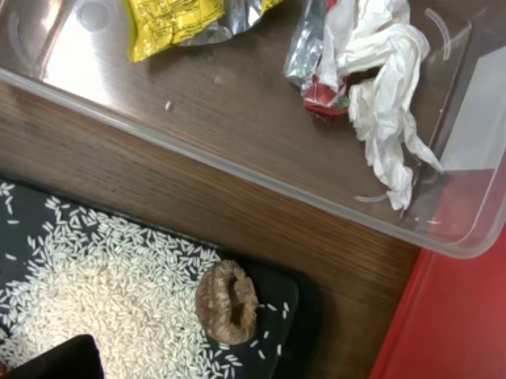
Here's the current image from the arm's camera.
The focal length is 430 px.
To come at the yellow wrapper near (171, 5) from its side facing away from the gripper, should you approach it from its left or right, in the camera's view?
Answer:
left
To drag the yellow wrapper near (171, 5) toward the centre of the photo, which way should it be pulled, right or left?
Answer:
right
